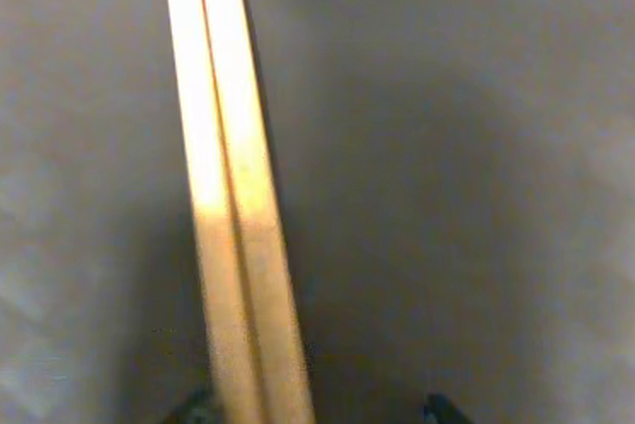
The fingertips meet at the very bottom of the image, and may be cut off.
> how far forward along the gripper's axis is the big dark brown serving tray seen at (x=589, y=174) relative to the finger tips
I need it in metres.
0.027 metres
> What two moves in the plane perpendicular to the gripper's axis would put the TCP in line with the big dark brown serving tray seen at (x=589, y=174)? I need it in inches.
right: 2.0 inches, then up: 1.4 inches
